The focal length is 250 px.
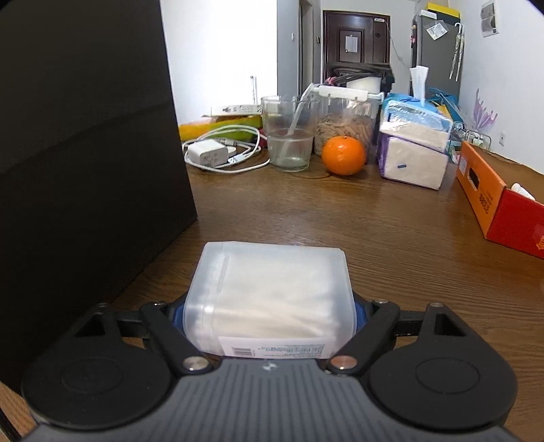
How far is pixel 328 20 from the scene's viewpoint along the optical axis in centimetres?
325.0

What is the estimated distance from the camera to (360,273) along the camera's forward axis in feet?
0.652

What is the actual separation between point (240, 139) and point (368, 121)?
24.4 centimetres

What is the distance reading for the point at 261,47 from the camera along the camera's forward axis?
2.102 metres

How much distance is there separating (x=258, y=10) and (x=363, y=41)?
95.57 inches

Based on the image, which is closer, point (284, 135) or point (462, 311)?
point (462, 311)

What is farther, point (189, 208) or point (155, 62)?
point (189, 208)

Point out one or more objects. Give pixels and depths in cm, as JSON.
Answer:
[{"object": "black box", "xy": [85, 170], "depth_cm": 13.5}, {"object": "wooden table", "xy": [340, 218], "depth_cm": 26.7}]

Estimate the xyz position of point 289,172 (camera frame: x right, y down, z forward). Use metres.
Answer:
(0.027, -0.079, 0.366)

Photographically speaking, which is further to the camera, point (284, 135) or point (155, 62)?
point (284, 135)

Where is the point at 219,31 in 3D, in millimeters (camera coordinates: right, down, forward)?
(-557, -2100, 2098)

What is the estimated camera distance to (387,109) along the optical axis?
29.8cm

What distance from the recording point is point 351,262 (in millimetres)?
210

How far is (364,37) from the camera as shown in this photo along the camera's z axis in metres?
3.230

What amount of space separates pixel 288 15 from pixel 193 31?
1099mm

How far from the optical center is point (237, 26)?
2.017m

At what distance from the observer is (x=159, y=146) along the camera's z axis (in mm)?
196

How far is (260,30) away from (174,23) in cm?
116.5
